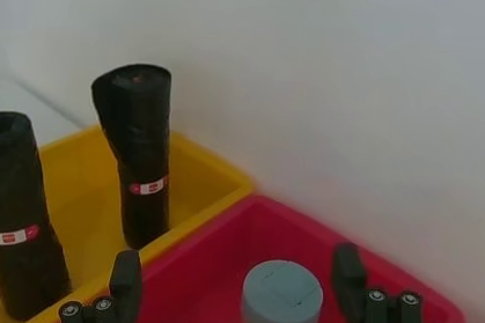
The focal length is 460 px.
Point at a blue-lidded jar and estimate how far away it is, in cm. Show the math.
Position in the image: (279, 300)
Edges: (242, 302), (320, 310)
Size in the image = √((320 − 242)² + (310 − 302)²) = 78 px
Real size ≈ 4.7 cm
Distance = focal length × real size / size in the image = 460 × 4.7 / 78 = 27.7 cm
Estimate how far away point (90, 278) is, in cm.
37.8
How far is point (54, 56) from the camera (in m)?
0.576
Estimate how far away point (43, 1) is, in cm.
54.7
